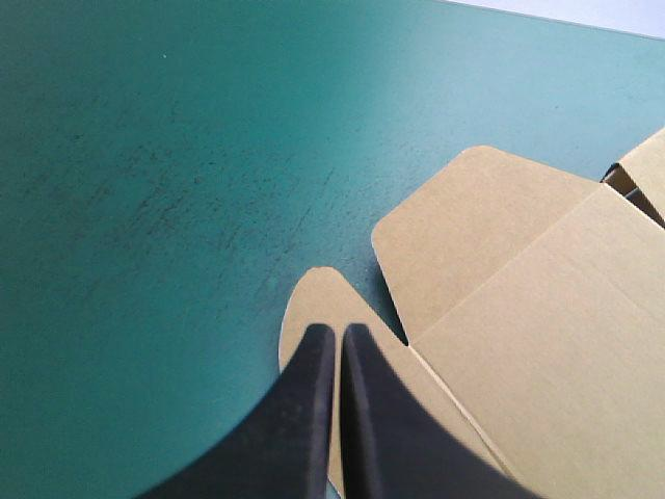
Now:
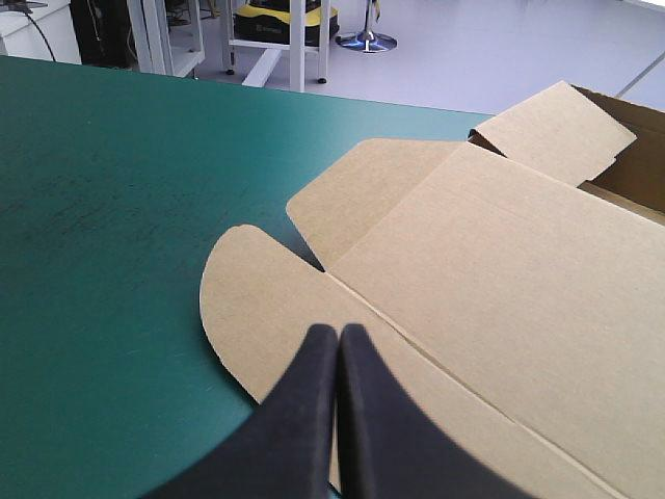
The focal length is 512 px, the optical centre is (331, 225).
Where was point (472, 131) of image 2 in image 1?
[614, 164]
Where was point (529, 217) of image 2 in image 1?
[663, 320]
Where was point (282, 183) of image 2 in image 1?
[371, 164]
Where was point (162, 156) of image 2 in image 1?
[243, 116]
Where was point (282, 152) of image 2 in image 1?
[374, 110]
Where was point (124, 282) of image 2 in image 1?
[208, 306]
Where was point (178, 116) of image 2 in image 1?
[259, 47]
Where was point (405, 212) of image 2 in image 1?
[510, 280]
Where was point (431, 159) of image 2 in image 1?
[554, 203]
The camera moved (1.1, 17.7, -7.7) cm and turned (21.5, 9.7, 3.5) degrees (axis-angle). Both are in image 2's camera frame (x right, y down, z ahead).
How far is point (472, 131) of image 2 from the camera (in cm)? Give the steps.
In image 1: (614, 164)
Lens distortion: small
Without the rotation = (614, 164) rotated by (-21.5, -9.7, -3.5) degrees = (515, 343)
Disparity in y = 343 - 131 = 212 px
Pixels from centre = 343 - 225 = 118 px
Depth = (focal length × move down - pixels from centre × move ahead) / disparity = (512 × 17.7 - 118 × (-7.7)) / 212 = (9062.4 - (-908.6)) / 212 = 9971 / 212 = 47.0 cm
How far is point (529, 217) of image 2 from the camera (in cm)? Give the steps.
In image 1: (663, 320)
Lens distortion: small
Without the rotation = (663, 320) rotated by (-21.5, -9.7, -3.5) degrees = (598, 503)
Disparity in y = 503 - 217 = 286 px
Pixels from centre = 503 - 225 = 278 px
Depth = (focal length × move down - pixels from centre × move ahead) / disparity = (512 × 17.7 - 278 × (-7.7)) / 286 = (9062.4 - (-2140.6)) / 286 = 11203 / 286 = 39.2 cm
